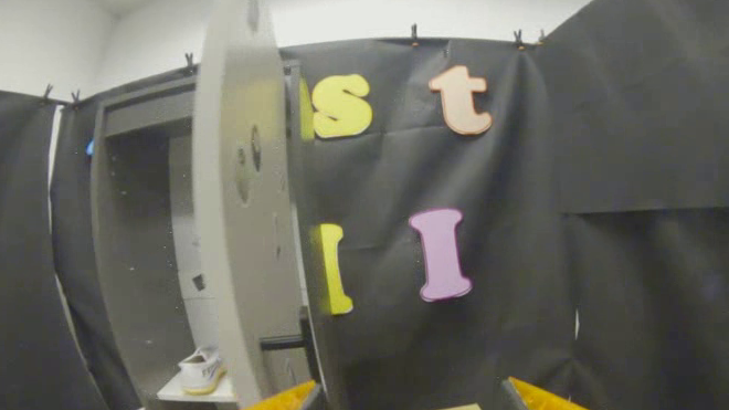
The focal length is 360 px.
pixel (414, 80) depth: 1.11 m
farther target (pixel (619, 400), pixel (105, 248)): Pixel (619, 400)
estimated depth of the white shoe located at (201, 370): 0.54 m
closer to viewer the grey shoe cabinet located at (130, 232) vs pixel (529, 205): The grey shoe cabinet located at (130, 232)
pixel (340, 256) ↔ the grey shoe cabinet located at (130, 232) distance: 0.61 m
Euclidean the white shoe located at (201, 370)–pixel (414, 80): 1.10 m
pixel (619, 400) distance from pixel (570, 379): 0.24 m
